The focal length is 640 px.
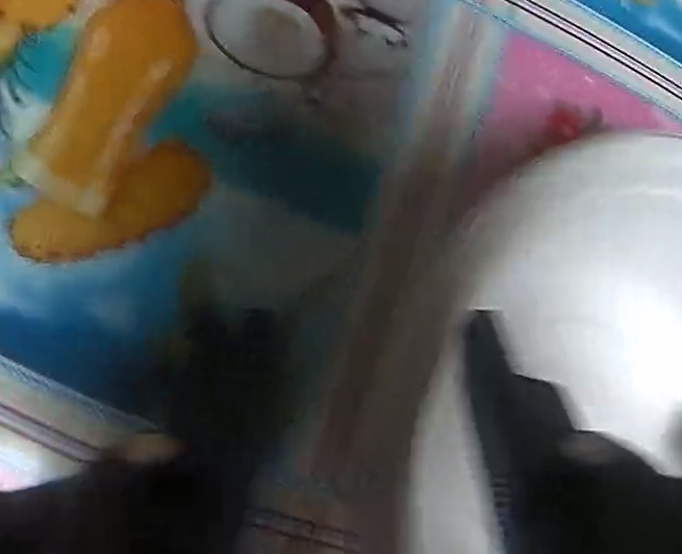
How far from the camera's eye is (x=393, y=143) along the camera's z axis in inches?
5.96

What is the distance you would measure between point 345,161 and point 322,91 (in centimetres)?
1.8

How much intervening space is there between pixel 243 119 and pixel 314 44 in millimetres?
27

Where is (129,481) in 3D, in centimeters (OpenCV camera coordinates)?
(-2.7, 2.7, 7.6)

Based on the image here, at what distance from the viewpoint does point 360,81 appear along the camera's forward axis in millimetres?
151

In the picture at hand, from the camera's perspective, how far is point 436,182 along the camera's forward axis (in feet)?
0.50

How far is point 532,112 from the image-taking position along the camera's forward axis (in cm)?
16.2

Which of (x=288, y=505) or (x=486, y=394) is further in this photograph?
(x=288, y=505)

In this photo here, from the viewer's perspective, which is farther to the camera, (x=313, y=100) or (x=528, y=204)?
(x=313, y=100)

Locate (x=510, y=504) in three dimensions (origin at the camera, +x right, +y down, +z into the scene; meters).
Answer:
(0.021, 0.030, 0.077)

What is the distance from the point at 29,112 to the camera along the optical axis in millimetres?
130

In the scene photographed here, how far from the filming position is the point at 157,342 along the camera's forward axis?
0.437 feet

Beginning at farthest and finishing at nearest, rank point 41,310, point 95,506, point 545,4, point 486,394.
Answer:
point 545,4, point 41,310, point 486,394, point 95,506

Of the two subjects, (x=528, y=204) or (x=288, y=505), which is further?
(x=288, y=505)

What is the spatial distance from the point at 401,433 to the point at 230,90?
0.09 m

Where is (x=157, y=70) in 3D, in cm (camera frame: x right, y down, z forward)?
(-4.3, -4.7, 13.9)

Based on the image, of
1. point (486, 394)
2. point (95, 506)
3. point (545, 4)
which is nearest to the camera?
point (95, 506)

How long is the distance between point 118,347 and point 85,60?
6.6cm

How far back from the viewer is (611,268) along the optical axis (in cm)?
13.3

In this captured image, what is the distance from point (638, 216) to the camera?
12.5cm

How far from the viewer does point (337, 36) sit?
0.495ft

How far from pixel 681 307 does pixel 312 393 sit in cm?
8.8

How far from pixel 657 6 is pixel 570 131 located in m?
0.07
